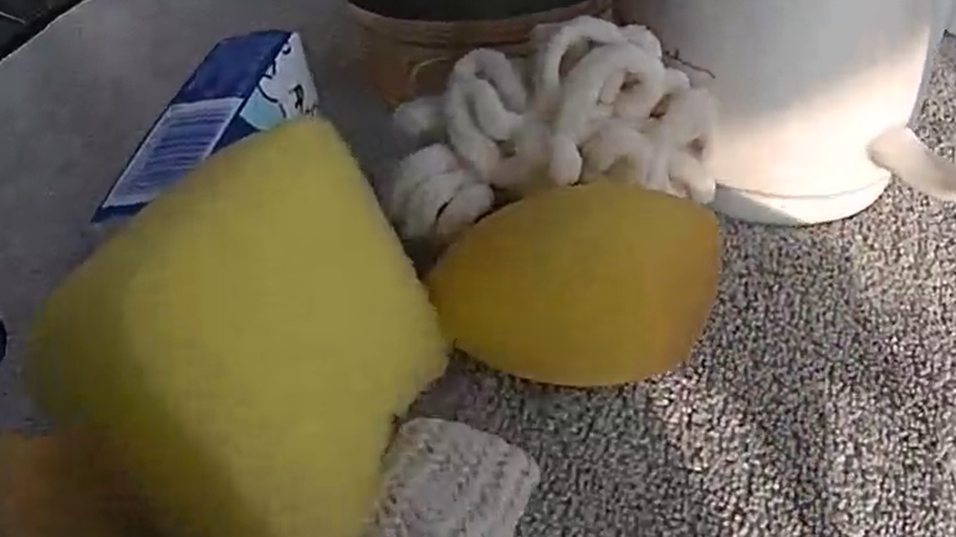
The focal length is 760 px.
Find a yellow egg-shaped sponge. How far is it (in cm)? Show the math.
Location: (573, 284)
Endpoints: (573, 187), (573, 385)
Apparent span = 385 - 187 = 198 px
True span ≈ 3.7 cm
Distance = focal length * true span / apparent span = 760 * 3.7 / 198 = 14.2 cm
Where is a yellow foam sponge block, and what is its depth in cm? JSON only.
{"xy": [243, 346], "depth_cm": 8.9}
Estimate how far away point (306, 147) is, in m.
0.109
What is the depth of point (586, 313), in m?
0.134
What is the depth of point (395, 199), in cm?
14.9
